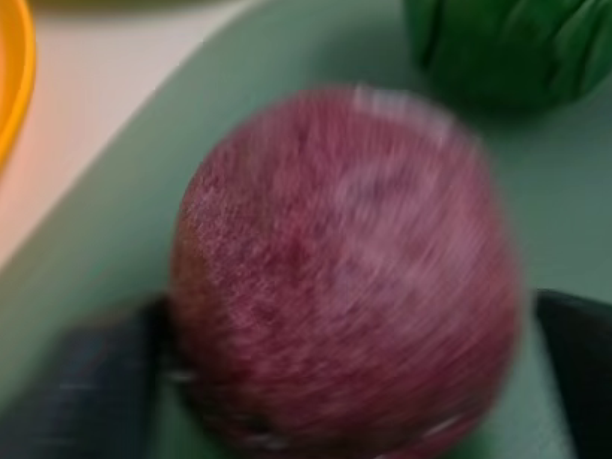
<question>Tell me if the spot at pixel column 402, row 142 is nearer to the camera than 12 cm.</question>
<answer>Yep.</answer>
<question>is the camera less than 7.5 cm away from the spot at pixel column 539, row 53</question>
<answer>Nope.</answer>
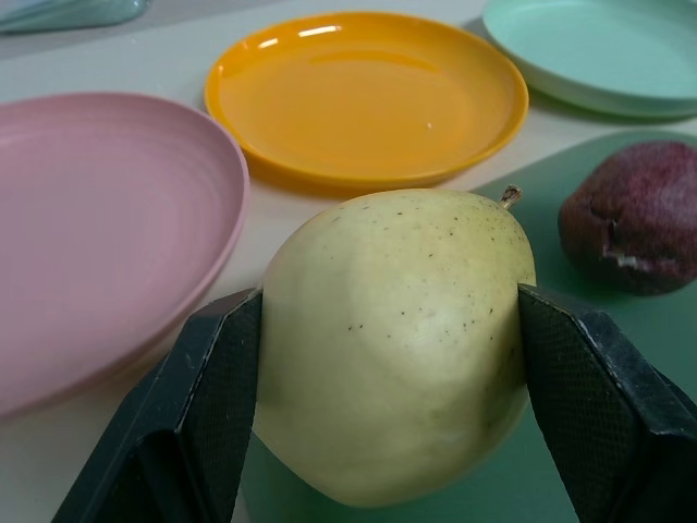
<question>Tell me if the spot at pixel column 653, row 256 is nearer to the camera than 30 cm.</question>
<answer>Yep.</answer>
<question>is the camera less than 4.8 cm away from the spot at pixel column 300, row 281</question>
<answer>Nope.</answer>
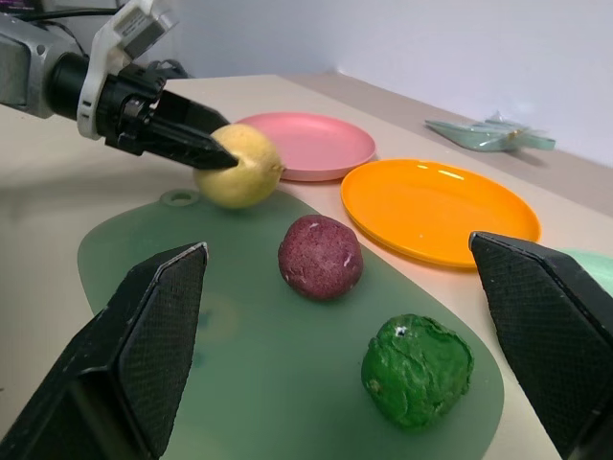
<question>Tell me if the spot at pixel column 437, row 380 is nearer to the camera than 30 cm.</question>
<answer>Yep.</answer>
<question>is the camera less than 10 cm away from the spot at pixel column 144, row 311</question>
<answer>Yep.</answer>
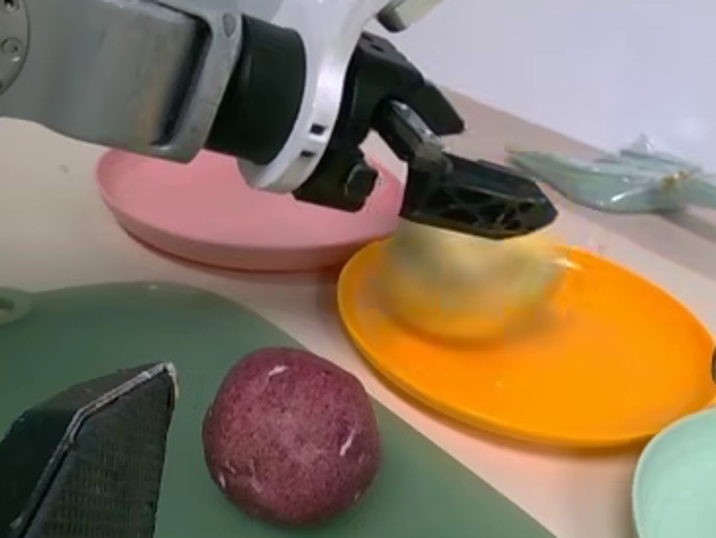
<question>Tell me if the spot at pixel column 532, row 478 is nearer to the camera than 51 cm.</question>
<answer>Yep.</answer>
<question>is the camera less than 20 cm away from the spot at pixel column 473, row 273</question>
<answer>Nope.</answer>
